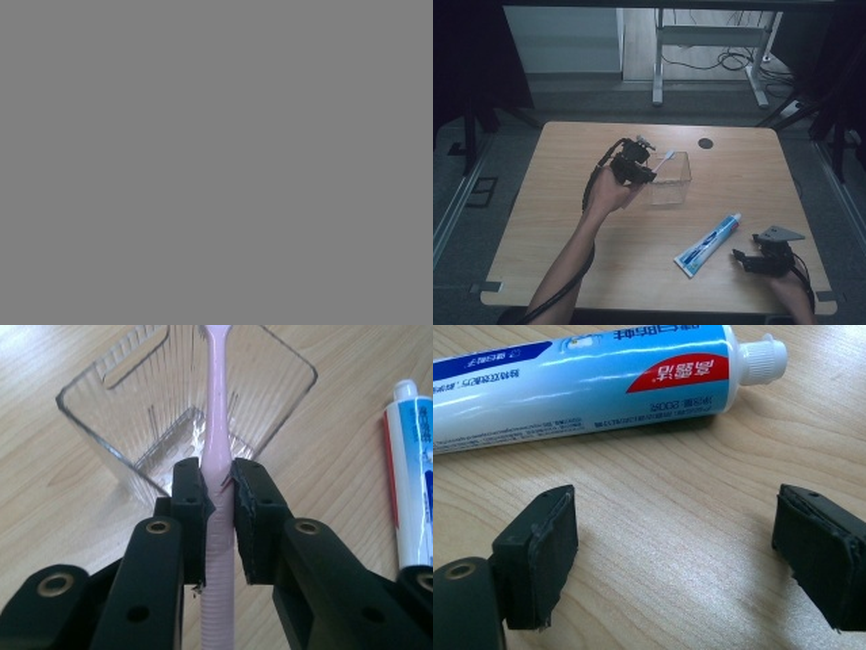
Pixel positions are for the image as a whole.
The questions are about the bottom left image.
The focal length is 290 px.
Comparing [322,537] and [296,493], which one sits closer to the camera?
[322,537]

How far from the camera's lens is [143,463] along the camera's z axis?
0.796 feet

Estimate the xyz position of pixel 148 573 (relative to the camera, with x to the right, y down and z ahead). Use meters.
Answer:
(-0.014, 0.018, 0.061)

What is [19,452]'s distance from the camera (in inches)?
9.30

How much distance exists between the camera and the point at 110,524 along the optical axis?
0.23 metres

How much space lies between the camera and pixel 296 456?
0.874 feet

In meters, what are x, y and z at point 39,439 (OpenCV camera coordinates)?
(-0.153, -0.042, 0.242)

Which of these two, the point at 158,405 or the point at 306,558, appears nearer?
the point at 306,558

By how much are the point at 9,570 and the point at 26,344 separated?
21.2 centimetres

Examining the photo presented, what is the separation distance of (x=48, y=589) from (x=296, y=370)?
6.19 inches

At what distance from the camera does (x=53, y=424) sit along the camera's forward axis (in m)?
0.25

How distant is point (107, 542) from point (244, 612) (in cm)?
11.8

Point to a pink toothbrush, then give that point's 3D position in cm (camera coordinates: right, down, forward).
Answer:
(217,412), at (0.0, -2.8, 10.9)

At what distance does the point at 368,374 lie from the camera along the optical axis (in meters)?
0.31

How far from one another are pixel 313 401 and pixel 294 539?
245 millimetres

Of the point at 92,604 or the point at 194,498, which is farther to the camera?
the point at 194,498

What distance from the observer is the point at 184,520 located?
0.273ft

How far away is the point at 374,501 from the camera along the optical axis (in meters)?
0.26

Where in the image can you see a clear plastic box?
[182,406]
